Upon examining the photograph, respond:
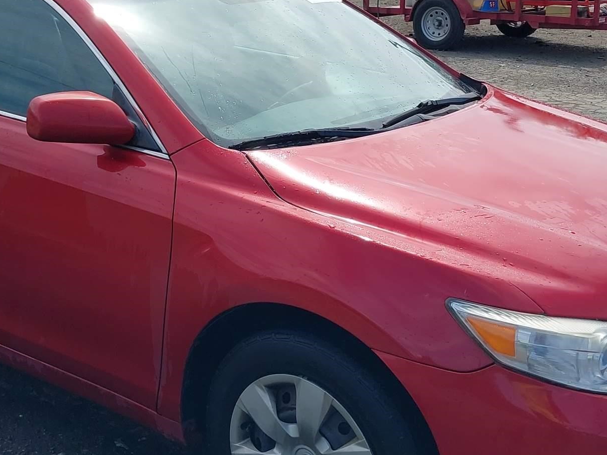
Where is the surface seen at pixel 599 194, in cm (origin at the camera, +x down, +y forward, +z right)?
(-10, 305, 85)

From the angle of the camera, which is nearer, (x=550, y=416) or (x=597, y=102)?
(x=550, y=416)

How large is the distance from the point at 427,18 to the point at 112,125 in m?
11.6

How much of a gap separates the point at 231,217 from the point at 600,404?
1.04 m

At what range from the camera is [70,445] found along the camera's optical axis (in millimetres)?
3596

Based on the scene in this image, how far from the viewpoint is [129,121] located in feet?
9.95

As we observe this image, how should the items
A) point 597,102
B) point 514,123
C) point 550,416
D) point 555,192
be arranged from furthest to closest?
1. point 597,102
2. point 514,123
3. point 555,192
4. point 550,416

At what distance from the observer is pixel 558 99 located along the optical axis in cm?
1051

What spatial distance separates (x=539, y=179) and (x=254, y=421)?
109cm

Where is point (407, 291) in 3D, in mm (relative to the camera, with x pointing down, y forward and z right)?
(154, 2575, 253)

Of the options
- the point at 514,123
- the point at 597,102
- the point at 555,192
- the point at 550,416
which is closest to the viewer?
the point at 550,416

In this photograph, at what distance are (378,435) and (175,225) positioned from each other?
32.1 inches

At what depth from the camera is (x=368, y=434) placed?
104 inches

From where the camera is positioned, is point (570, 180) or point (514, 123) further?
point (514, 123)

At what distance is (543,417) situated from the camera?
8.03 ft

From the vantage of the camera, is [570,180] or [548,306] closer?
[548,306]

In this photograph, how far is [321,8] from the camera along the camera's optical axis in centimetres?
409

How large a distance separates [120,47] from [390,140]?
891 millimetres

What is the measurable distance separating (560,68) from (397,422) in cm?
1072

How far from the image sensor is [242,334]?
2.90 metres

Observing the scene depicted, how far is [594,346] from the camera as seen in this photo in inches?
97.8

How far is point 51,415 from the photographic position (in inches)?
149

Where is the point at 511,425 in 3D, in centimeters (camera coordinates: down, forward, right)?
(45, 247, 48)
